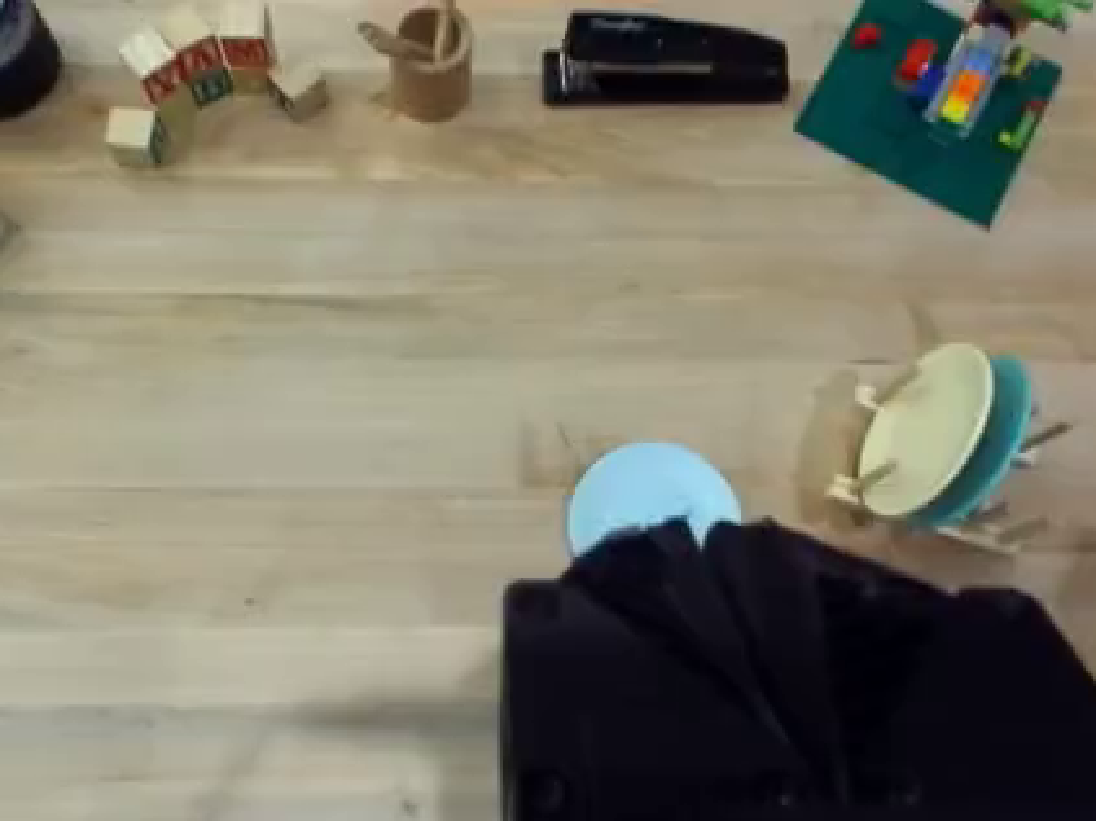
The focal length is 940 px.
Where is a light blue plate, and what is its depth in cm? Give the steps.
Location: (651, 485)
Edge pixels: (569, 503), (729, 486)
Apparent size = sqrt((729 - 569)**2 + (503 - 486)**2) = 161 px
Actual size ~ 10.8 cm
Depth = focal length * actual size / apparent size = 940 * 10.8 / 161 = 63.1 cm
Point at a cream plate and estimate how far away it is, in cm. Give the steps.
Location: (934, 415)
Edge pixels: (866, 506), (986, 356)
Apparent size = sqrt((986 - 866)**2 + (506 - 356)**2) = 192 px
Actual size ~ 11.4 cm
Depth = focal length * actual size / apparent size = 940 * 11.4 / 192 = 55.8 cm
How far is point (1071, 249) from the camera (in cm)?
69.5
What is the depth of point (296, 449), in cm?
63.0
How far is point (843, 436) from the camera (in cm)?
64.9
